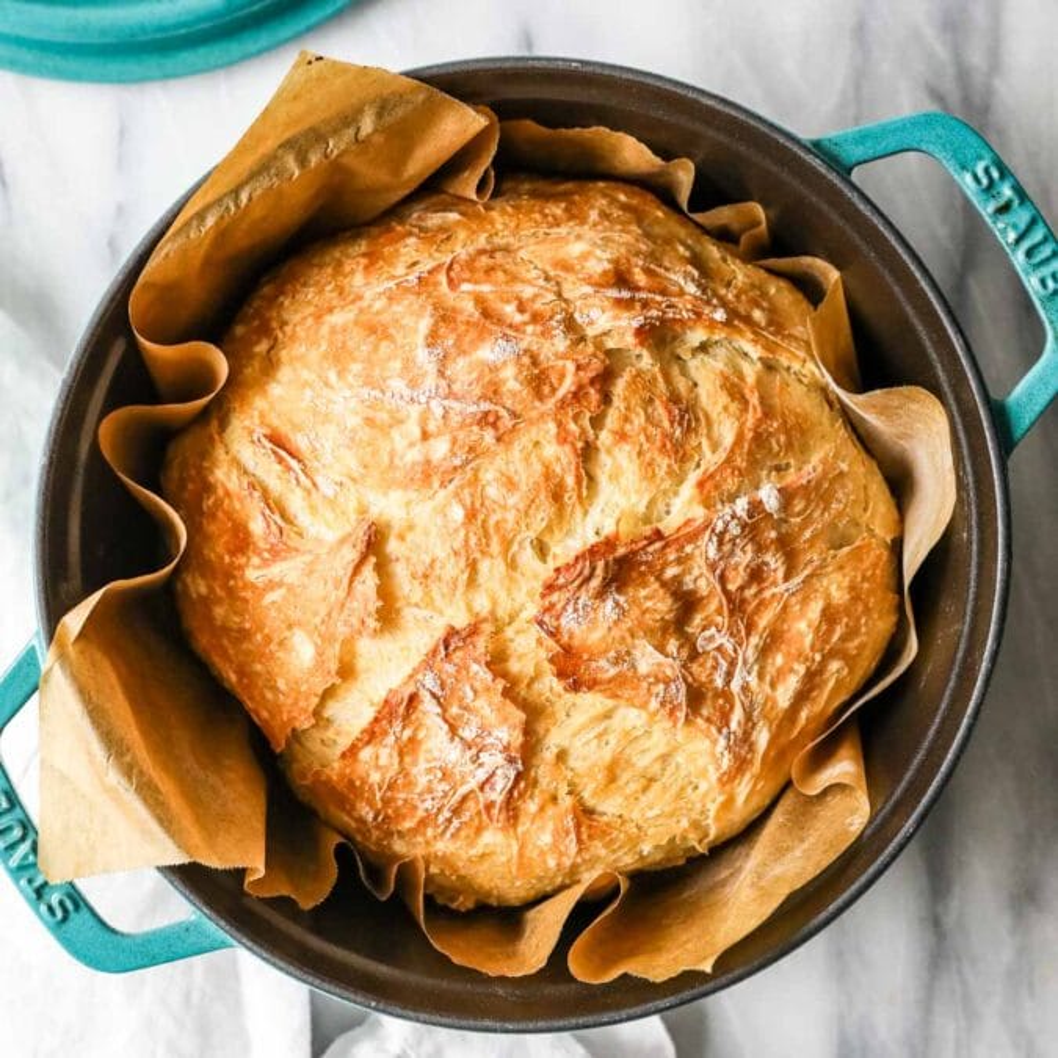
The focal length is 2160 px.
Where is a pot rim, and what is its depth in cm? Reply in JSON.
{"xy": [981, 660], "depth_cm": 54.8}
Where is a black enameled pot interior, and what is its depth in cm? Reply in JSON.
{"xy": [891, 726], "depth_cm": 58.0}
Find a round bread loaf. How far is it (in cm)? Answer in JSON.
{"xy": [533, 535], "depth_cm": 54.5}
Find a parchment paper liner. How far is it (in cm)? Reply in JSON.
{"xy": [198, 739], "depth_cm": 57.2}
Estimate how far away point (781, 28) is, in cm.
63.4
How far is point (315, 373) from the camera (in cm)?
55.8
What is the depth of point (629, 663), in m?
0.55
